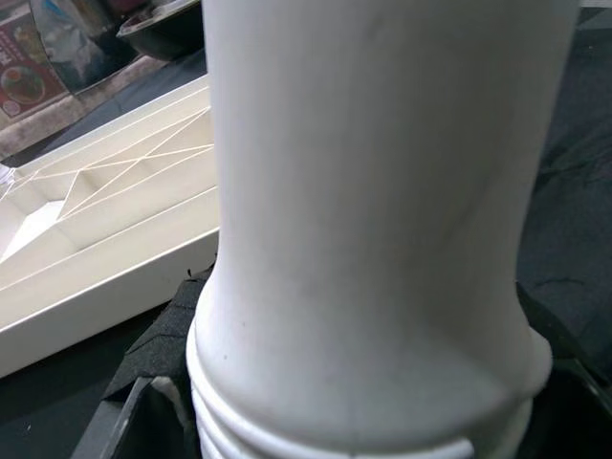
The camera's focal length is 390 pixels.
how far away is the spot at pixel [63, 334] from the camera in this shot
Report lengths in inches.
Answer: 8.5
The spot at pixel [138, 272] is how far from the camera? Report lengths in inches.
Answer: 8.1
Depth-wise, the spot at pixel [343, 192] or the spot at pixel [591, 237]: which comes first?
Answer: spot at pixel [343, 192]
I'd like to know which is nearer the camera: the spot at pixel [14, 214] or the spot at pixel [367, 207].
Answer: spot at pixel [367, 207]
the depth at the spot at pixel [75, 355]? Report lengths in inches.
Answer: 9.1
